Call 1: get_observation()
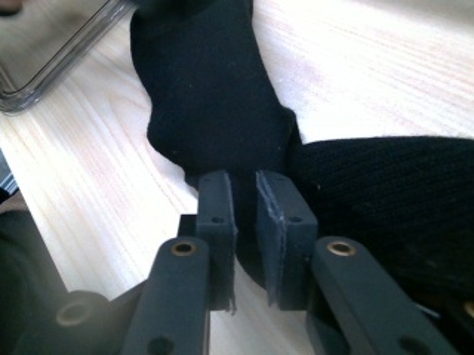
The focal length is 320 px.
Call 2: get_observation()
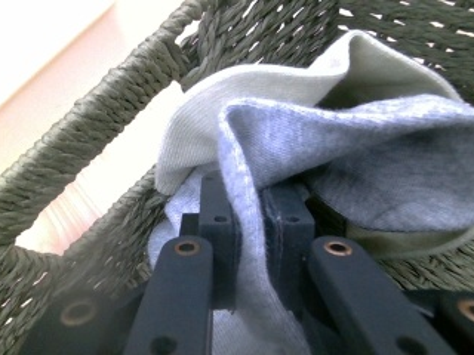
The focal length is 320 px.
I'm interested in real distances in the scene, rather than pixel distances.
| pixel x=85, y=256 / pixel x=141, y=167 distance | 4 inches. |
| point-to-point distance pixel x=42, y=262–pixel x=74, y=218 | 4 inches. |
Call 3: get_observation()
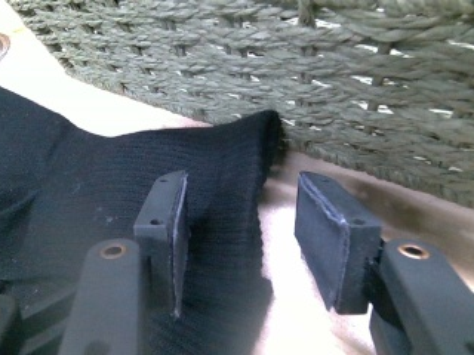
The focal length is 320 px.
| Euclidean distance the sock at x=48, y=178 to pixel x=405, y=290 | 6 inches. |
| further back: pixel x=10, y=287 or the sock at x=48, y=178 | The sock at x=48, y=178. |
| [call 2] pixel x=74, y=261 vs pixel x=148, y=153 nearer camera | Pixel x=74, y=261. |
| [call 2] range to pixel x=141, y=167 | 8 inches. |
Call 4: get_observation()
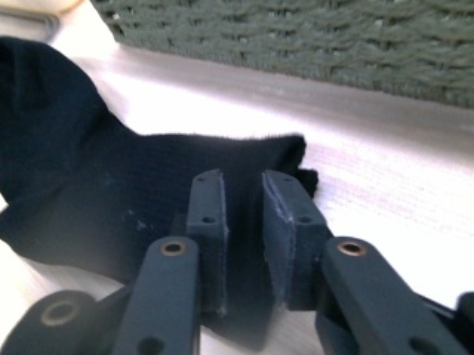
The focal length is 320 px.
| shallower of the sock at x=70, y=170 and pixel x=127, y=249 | Pixel x=127, y=249. |
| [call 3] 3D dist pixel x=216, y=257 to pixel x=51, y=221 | 3 inches. |
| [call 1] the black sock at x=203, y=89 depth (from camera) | 5 inches. |
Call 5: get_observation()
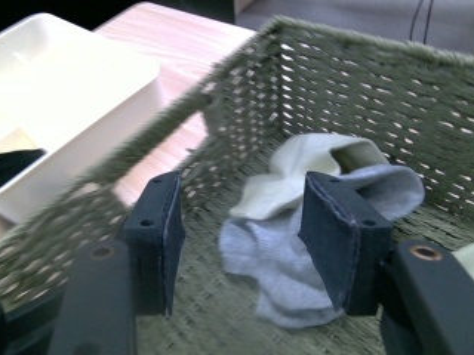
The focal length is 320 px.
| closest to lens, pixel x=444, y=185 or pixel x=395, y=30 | Pixel x=444, y=185. |
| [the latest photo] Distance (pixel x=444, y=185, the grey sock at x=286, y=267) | 5 inches. |
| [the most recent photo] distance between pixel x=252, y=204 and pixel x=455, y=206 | 6 inches. |
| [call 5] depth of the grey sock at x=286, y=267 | 9 inches. |
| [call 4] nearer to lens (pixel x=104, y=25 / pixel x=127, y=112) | Pixel x=127, y=112. |
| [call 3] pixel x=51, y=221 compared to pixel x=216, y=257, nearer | Pixel x=216, y=257. |
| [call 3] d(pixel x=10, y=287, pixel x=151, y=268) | 3 inches. |
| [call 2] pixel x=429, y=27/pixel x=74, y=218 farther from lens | Pixel x=74, y=218. |
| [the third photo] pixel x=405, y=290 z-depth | 2 inches. |
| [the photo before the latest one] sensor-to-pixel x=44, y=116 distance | 8 inches. |
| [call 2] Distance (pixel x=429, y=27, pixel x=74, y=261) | 7 inches. |
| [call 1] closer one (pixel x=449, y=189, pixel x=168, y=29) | Pixel x=449, y=189. |
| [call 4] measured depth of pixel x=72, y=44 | 10 inches. |
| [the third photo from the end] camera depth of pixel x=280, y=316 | 4 inches. |
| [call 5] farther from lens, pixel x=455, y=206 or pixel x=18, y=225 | Pixel x=455, y=206. |
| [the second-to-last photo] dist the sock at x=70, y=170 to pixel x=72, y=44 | 6 inches. |
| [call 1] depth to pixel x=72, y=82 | 8 inches. |
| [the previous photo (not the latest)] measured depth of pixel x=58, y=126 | 8 inches. |
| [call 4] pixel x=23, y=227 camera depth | 6 inches. |
